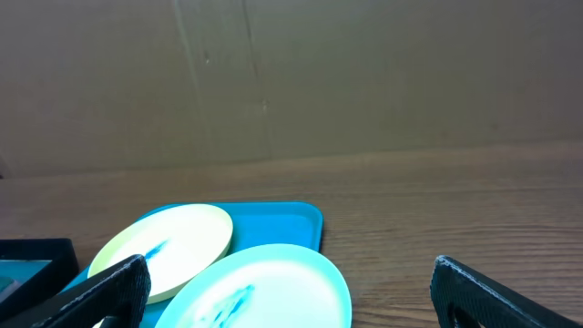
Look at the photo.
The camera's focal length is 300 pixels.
<question>Give me the fingertip distance to the light blue plate at column 264, row 292. (Unit: centimeters) Digits only.</question>
<answer>23.8</answer>
